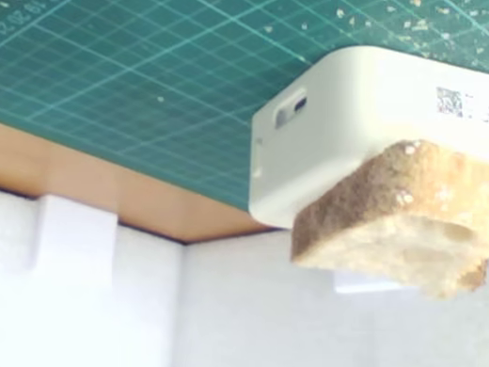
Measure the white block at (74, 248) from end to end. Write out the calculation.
True span ≈ 6.9 cm
Edge pixels: (72, 286), (78, 203)
Span in the image = √((78 − 72)² + (286 − 203)²) = 83 px
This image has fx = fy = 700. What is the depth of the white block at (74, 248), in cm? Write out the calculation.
Depth = focal length × true span / span in the image = 700 × 6.9 / 83 = 58.2 cm
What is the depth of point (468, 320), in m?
0.463
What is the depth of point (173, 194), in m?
0.552
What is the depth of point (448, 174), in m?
0.261
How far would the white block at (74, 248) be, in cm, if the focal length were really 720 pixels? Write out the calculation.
Depth = focal length × true span / span in the image = 720 × 6.9 / 83 = 59.9 cm
